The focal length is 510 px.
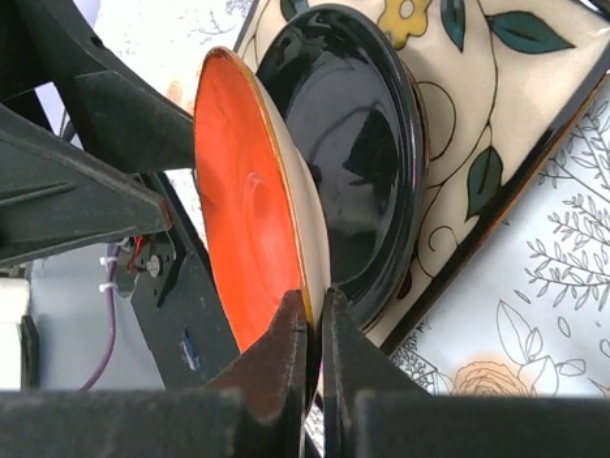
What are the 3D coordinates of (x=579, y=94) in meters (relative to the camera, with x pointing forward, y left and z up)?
(0.163, -0.089, 0.044)

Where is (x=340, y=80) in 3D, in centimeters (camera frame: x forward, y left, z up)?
(21.8, -1.5, 6.3)

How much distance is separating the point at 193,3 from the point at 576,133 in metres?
0.342

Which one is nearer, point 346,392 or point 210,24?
point 346,392

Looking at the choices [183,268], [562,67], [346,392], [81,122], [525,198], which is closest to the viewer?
[346,392]

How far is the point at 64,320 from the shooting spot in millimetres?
700

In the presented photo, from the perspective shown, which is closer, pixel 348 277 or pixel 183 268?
pixel 348 277

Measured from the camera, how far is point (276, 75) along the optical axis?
10.06 inches

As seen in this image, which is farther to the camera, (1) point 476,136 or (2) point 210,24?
(2) point 210,24

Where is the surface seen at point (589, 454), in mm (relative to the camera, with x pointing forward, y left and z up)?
(31, -18, -14)

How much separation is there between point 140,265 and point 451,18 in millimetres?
370

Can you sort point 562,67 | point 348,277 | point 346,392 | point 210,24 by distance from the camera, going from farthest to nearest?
point 210,24 → point 348,277 → point 562,67 → point 346,392

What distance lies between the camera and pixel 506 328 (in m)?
0.200

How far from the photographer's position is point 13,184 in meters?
0.190

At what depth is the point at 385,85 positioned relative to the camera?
193mm

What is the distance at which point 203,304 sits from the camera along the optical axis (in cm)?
39.8

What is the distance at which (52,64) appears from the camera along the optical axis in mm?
243

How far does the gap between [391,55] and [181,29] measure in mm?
304

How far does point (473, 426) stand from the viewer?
0.105 ft

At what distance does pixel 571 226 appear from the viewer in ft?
0.594

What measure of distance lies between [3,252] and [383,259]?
14.8 centimetres

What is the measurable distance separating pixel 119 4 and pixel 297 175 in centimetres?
52.8

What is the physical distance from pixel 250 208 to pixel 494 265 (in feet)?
0.333
